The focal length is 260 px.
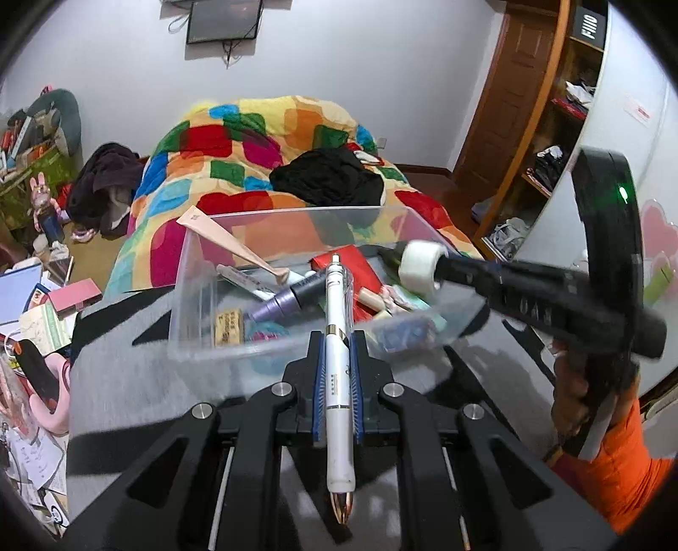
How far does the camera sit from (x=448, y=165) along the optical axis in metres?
2.323

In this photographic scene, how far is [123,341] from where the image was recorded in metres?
0.177

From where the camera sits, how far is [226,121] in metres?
0.649

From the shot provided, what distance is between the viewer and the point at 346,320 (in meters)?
0.131

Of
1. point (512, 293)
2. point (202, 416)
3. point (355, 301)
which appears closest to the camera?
point (202, 416)

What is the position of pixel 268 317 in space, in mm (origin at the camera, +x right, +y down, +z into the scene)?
(-61, 38, 219)

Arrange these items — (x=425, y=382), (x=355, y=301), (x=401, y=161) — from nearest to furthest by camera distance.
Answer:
(x=425, y=382)
(x=355, y=301)
(x=401, y=161)

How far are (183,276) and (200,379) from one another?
2.88 inches

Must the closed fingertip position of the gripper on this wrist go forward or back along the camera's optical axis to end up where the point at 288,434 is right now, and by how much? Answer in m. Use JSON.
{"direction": "back", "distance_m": 0.067}

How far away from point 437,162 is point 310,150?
6.564 feet

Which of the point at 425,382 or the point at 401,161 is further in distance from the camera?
the point at 401,161

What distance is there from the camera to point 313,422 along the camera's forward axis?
69 mm

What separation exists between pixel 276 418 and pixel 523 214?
6.197ft

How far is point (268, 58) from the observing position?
3.646 ft

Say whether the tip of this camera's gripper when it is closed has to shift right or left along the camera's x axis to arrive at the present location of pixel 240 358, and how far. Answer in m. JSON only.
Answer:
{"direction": "left", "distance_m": 0.057}

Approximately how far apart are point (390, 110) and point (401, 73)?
322mm

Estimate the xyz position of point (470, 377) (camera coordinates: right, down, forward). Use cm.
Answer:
(13.1, 10.3, 22.1)

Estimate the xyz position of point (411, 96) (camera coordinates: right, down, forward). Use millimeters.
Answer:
(558, -1375, 1635)

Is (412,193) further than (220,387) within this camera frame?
Yes

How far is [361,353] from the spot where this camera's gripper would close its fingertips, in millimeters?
27

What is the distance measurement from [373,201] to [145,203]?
0.616 m

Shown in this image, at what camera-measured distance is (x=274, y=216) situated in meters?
0.257

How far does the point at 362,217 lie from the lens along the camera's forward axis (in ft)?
0.973

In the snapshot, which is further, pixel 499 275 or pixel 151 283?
pixel 151 283

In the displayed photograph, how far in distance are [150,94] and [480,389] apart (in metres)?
1.845

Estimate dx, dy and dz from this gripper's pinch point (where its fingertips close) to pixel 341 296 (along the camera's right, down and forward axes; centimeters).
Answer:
(0.1, -2.3, 0.7)

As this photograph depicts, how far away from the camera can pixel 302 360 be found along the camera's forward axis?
9.9cm
